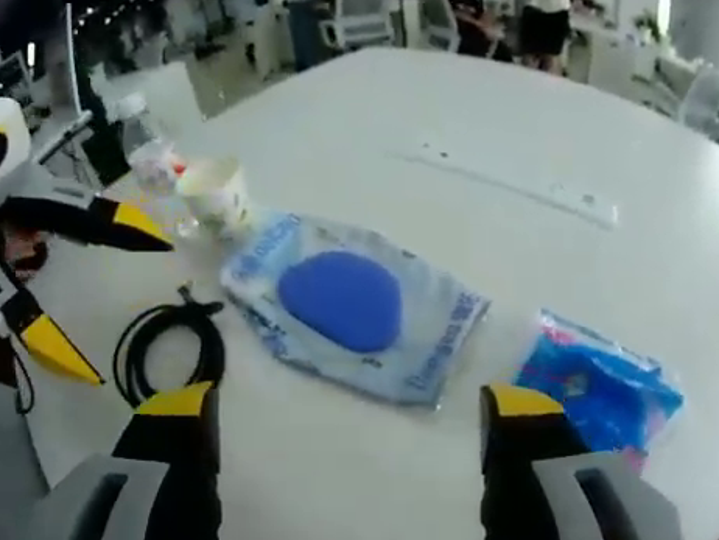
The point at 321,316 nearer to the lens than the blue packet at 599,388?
no
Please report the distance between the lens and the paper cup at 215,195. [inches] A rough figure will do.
11 inches
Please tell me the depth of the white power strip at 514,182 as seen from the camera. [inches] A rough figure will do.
14 inches
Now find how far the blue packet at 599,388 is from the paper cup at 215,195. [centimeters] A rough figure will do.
34 centimeters
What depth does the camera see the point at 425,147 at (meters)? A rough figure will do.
0.42 meters
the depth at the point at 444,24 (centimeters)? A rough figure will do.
186 centimeters
